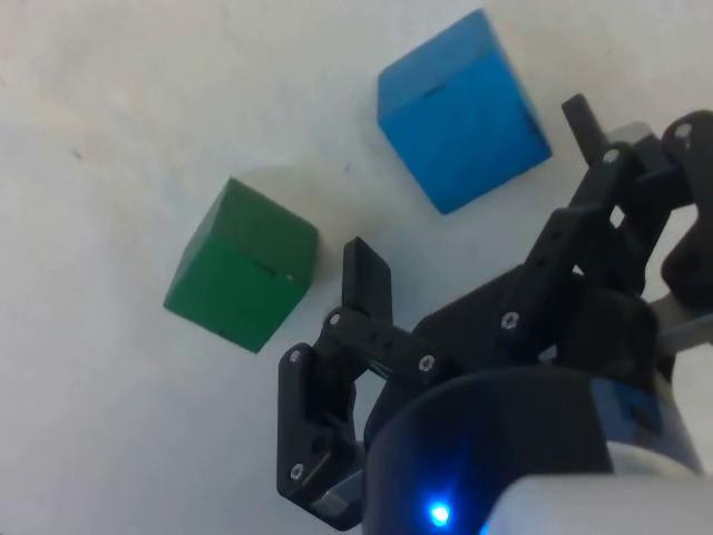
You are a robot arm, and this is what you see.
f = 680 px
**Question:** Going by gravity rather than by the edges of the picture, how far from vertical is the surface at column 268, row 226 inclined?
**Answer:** 1 deg

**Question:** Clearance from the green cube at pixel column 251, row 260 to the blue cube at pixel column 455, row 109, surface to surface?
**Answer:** 6.6 cm

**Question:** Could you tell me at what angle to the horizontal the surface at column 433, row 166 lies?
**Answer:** 0 deg

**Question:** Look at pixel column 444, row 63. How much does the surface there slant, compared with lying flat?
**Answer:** 89 deg

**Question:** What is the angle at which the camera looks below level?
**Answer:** 55 deg

